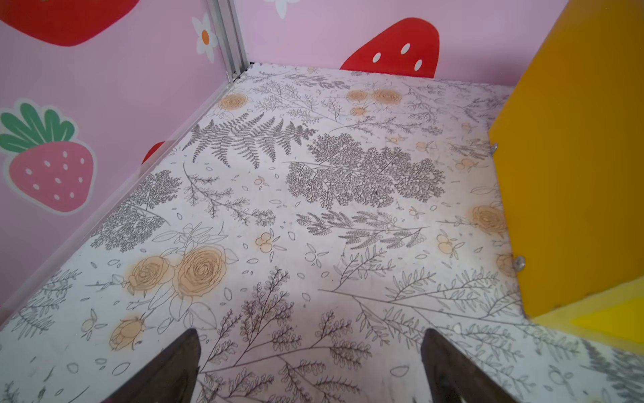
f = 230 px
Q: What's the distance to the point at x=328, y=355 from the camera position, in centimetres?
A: 13.4 cm
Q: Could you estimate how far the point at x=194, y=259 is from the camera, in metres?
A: 0.173 m
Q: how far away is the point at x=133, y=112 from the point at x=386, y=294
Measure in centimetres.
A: 34.3 cm
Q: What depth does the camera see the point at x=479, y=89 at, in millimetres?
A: 330 mm
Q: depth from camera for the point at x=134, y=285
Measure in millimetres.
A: 160 mm
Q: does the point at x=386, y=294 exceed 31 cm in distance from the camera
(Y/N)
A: N
